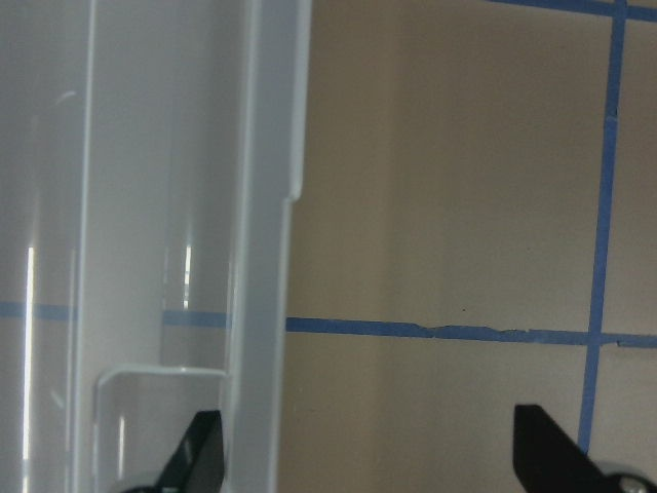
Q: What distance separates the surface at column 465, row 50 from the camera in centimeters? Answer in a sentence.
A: In this image, the depth of the surface at column 465, row 50 is roughly 33.0 centimeters.
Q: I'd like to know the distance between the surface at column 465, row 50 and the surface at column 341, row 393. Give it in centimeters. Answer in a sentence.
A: A string stretched from the surface at column 465, row 50 to the surface at column 341, row 393 would measure 25.4 centimeters.
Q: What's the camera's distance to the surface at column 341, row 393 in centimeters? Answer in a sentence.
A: Relative to the camera, the surface at column 341, row 393 sits at a depth of 33.6 centimeters.
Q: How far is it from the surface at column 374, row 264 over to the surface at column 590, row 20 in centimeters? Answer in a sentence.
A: The distance of the surface at column 374, row 264 from the surface at column 590, row 20 is about 23.2 centimeters.
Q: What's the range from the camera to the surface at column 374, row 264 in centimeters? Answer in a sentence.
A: The surface at column 374, row 264 lies at roughly 33.3 centimeters from the camera.
